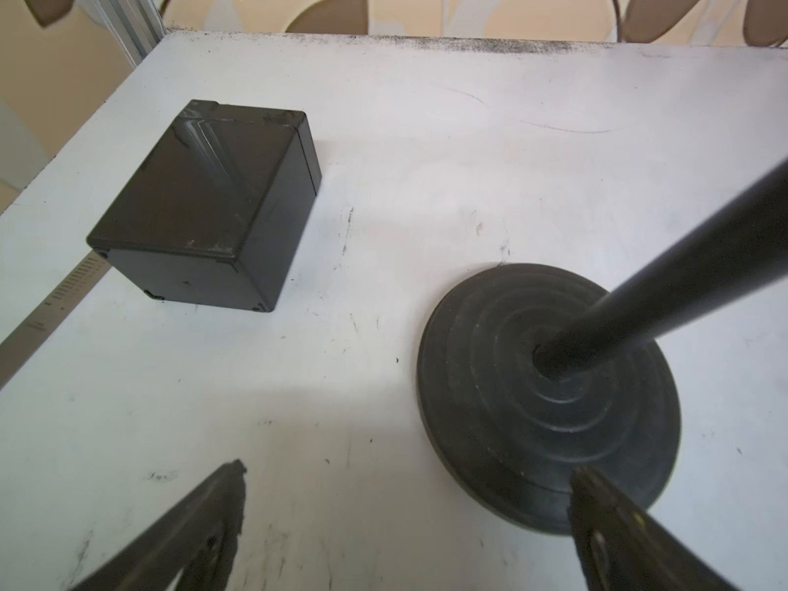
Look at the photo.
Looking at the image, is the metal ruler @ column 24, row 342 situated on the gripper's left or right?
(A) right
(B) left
(B)
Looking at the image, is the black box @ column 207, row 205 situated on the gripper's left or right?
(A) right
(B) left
(B)
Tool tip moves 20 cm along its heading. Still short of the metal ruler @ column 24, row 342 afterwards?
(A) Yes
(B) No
(B)
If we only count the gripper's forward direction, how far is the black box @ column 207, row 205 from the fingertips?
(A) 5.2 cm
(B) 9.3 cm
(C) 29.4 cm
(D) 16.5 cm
(B)
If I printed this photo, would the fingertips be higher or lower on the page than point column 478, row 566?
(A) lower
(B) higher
(B)
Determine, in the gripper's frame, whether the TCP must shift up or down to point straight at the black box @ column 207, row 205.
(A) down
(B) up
(B)
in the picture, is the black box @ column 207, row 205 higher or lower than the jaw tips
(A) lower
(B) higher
(B)
